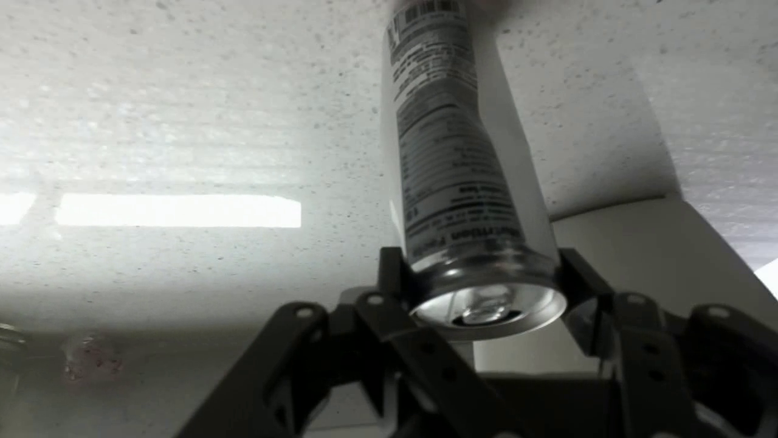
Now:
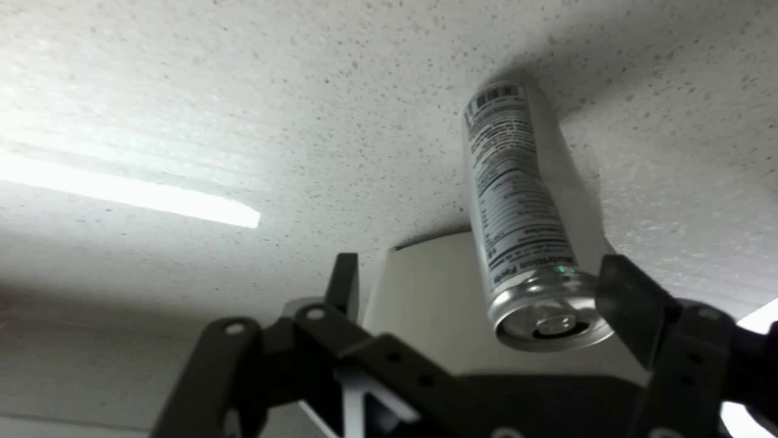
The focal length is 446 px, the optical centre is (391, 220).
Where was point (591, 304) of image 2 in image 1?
moved
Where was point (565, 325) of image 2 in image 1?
moved
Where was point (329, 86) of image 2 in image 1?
hidden
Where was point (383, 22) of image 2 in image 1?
hidden
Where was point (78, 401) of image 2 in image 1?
hidden
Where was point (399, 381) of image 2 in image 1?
on the gripper
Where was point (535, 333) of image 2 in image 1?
moved
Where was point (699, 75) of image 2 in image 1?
out of view
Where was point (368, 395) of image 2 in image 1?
on the gripper
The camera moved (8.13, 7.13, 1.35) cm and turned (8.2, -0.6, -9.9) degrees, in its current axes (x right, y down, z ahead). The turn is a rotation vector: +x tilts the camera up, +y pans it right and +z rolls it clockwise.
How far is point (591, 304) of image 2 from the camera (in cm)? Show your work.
Match in image 1: it moved, so can't triangulate
Depth: about 17.6 cm
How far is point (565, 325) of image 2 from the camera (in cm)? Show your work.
Match in image 1: it moved, so can't triangulate
Depth: about 18.7 cm
